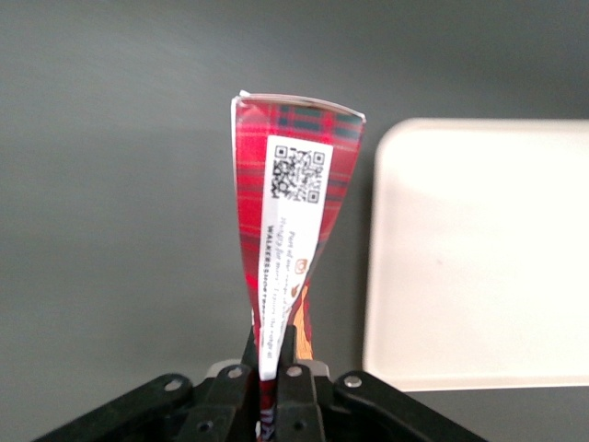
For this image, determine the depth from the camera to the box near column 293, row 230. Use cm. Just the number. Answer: 10.5
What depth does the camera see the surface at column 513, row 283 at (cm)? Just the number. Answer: 34.7
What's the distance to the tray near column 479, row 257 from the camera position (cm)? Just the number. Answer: 33.8
